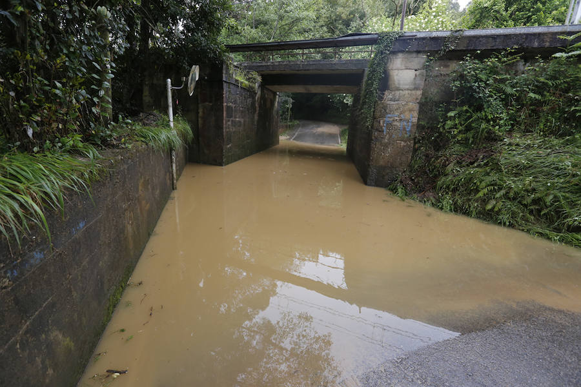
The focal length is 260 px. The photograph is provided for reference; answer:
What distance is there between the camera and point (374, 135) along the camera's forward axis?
5.64m

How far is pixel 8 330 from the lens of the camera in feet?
3.22

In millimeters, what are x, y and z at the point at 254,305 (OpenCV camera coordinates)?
(-296, 910, 2129)

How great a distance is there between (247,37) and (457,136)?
14.4m

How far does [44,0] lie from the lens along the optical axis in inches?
72.2

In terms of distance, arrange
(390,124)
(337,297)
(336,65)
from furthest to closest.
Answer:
(336,65)
(390,124)
(337,297)

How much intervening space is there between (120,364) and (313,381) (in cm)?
114

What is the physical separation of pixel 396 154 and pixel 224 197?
3674 millimetres

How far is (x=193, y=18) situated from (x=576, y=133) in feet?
25.8

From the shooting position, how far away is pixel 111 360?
1.58m

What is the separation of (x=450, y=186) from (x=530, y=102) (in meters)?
2.01

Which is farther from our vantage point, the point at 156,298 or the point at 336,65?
the point at 336,65

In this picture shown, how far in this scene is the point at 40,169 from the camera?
1408 millimetres

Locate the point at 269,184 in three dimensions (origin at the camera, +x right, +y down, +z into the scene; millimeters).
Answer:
(-477, -213, 5953)

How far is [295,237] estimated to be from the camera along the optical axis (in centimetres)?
338

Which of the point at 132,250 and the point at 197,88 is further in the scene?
the point at 197,88

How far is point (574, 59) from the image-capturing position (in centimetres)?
443

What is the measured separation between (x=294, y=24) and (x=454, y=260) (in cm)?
1764

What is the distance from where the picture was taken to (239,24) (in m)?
15.8

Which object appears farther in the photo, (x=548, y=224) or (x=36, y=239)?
(x=548, y=224)

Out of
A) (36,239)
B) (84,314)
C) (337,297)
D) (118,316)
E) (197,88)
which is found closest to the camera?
(36,239)

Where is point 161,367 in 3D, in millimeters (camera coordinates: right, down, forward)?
(-762, 1024, 1542)

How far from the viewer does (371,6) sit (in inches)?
800
